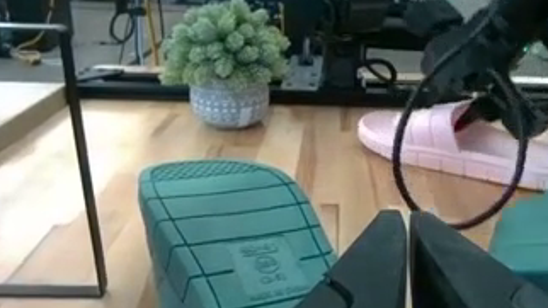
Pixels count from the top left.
Find the distance between the surface at (376,138) and the camera. No need to be exact. Along the camera's viewing axis, the surface at (376,138) is 60 centimetres out.
What's the distance from my viewpoint to the surface at (434,172)? No need to be exact. The surface at (434,172) is at a depth of 54 centimetres.
From this vantage point, how far off is the potted plant located at (225,57)? No need to be exact. The camera's distance to the potted plant located at (225,57) comes out to 61 centimetres.
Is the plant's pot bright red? No, it's pale grey.
What's the range from the camera to the surface at (130,215)? No need to be exact. Seen from the camera, the surface at (130,215) lies at a depth of 49 centimetres.
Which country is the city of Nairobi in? Nairobi is in Kenya.
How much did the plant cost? Can't tell from the photo.
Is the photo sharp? No, it looks somewhat soft and low in resolution.
